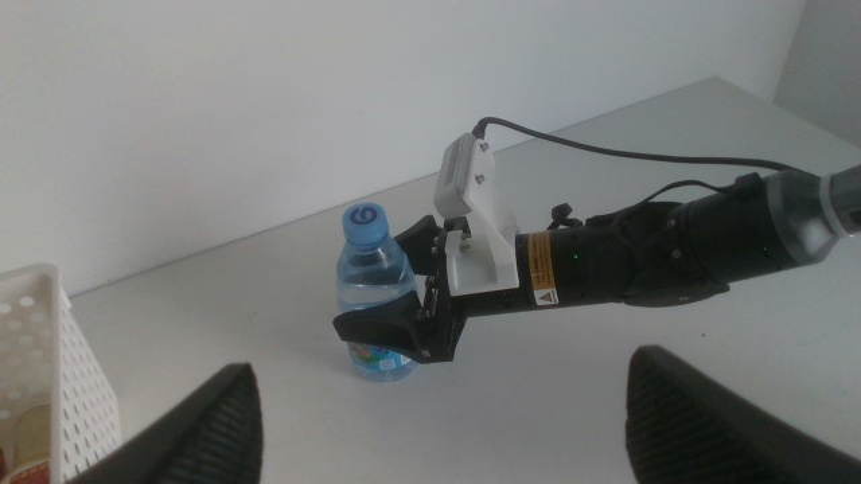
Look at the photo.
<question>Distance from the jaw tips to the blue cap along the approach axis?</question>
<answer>Around 30.8 centimeters forward.</answer>
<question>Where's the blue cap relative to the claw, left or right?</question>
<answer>It's left for the blue cap.</answer>
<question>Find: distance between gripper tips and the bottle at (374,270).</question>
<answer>Something like 32.5 centimeters.</answer>
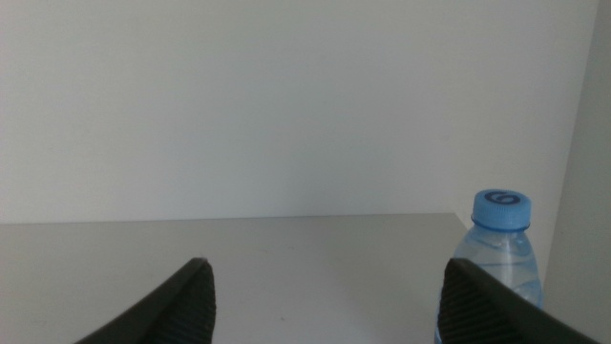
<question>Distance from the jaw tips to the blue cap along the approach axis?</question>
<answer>Around 12.2 centimeters forward.</answer>
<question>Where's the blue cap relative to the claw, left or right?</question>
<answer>It's right for the blue cap.</answer>
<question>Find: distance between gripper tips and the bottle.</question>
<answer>Something like 17.2 centimeters.</answer>
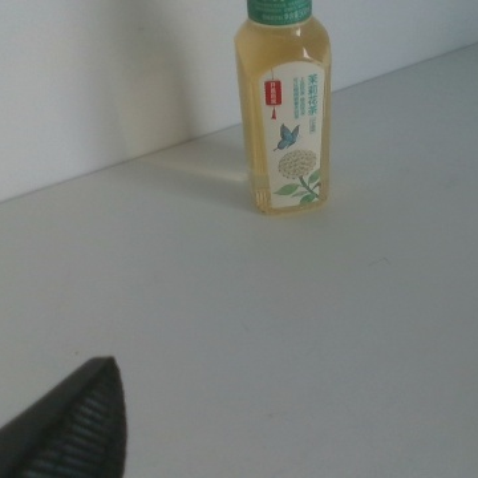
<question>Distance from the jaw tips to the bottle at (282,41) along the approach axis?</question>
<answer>Around 29.5 centimeters forward.</answer>
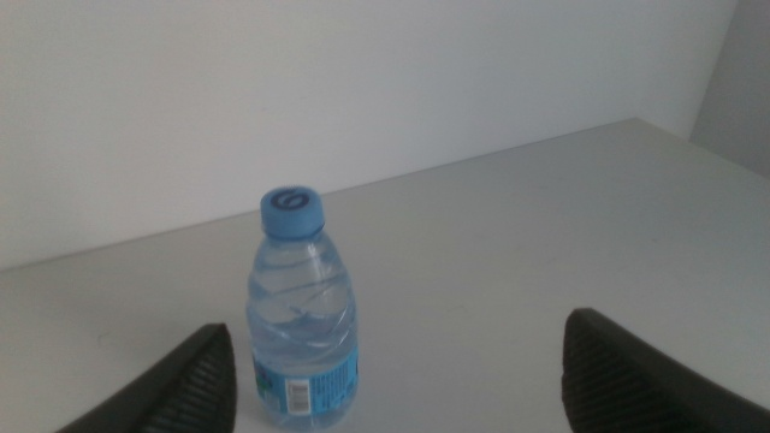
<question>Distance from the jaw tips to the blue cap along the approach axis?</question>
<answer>Around 16.3 centimeters forward.</answer>
